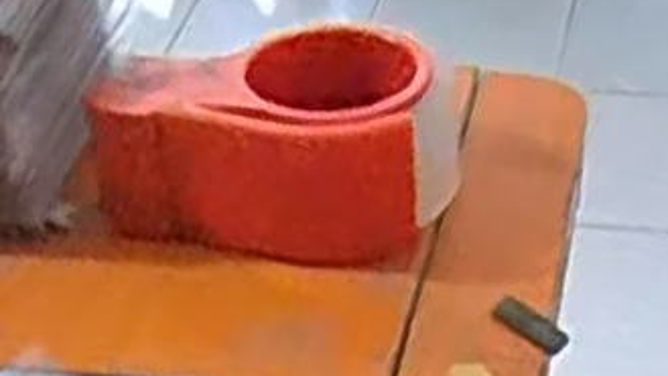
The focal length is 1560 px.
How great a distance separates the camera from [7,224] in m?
0.654

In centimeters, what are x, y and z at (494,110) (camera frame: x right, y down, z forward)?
(6.8, -3.3, 66.9)

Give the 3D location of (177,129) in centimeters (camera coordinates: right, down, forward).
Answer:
(-6.2, -2.3, 61.5)

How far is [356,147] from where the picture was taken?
0.587 metres

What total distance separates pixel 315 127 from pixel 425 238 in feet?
0.212

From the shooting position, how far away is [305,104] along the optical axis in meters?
0.622

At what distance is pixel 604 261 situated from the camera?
1.844 metres

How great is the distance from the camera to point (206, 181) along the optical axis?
62.6 centimetres

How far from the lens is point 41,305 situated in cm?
62.2

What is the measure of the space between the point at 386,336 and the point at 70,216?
0.525ft

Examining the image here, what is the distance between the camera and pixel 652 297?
6.024 ft

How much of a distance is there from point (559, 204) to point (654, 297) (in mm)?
1205

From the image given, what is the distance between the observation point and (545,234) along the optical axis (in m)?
0.648

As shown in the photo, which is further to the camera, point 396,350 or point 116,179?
point 116,179

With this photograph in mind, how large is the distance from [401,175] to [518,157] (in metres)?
0.091

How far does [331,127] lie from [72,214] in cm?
13.5

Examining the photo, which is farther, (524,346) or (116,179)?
(116,179)

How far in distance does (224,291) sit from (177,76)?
0.299 feet

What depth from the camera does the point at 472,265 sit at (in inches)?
24.27

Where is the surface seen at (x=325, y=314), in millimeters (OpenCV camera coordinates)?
(-3, 48, 598)
